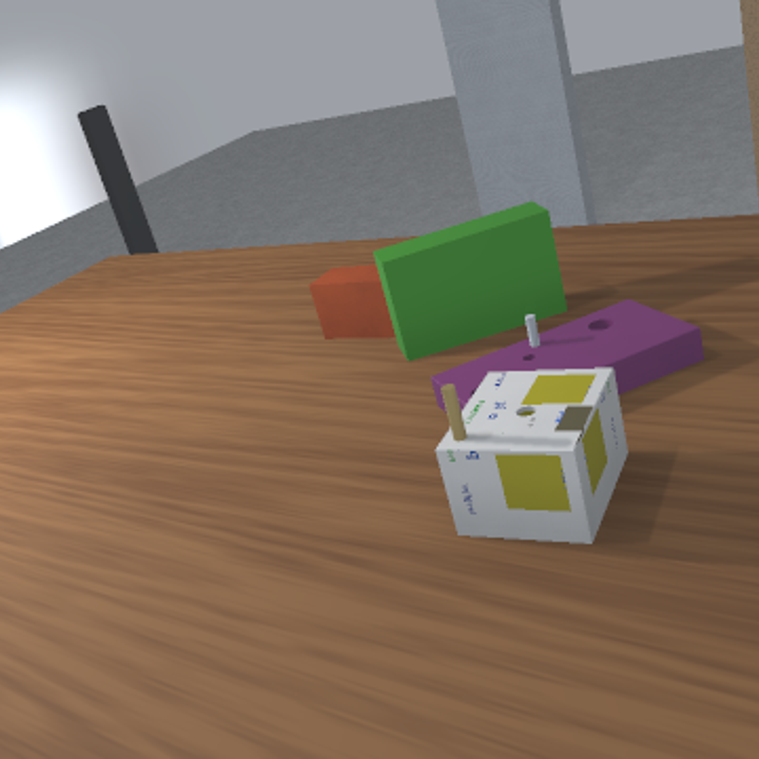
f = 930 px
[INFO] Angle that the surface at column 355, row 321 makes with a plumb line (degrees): 0
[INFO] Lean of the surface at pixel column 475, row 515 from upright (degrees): 0
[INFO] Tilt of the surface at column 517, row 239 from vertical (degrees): 0
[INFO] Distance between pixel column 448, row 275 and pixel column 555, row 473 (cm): 25.5
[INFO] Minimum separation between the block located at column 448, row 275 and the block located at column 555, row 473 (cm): 15.9
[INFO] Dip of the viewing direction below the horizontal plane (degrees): 24
